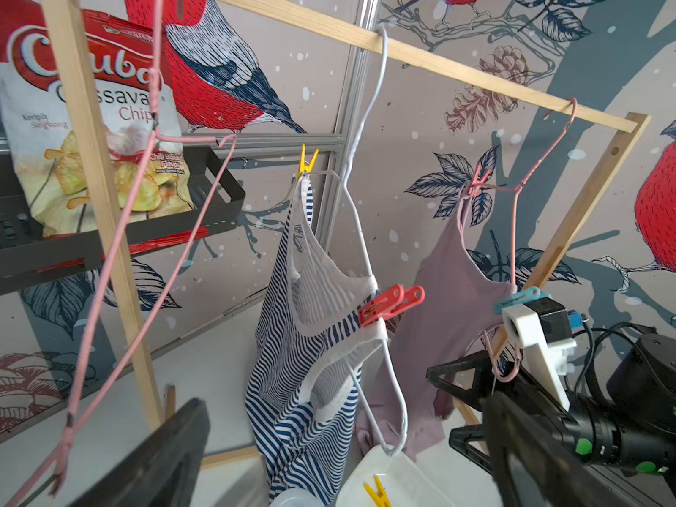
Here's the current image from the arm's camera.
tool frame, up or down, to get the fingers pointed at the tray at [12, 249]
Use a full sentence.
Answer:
In the gripper's frame, the vertical direction toward the tray at [12, 249] is down.
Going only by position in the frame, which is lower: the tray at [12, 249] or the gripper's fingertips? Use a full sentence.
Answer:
The gripper's fingertips are lower in the frame.
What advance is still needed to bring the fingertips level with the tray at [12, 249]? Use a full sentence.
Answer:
The axial distance from the jaws to the tray at [12, 249] is 16.2 centimetres.
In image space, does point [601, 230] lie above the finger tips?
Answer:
Yes.
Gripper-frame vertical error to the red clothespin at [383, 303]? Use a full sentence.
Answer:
In the gripper frame, the vertical correction needed to align with the red clothespin at [383, 303] is 7.0 centimetres down.
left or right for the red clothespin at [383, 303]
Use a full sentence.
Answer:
To center on the red clothespin at [383, 303], the arm must translate right.
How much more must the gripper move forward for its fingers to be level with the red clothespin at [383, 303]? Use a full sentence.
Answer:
The axial distance from the jaws to the red clothespin at [383, 303] is 14.6 centimetres.
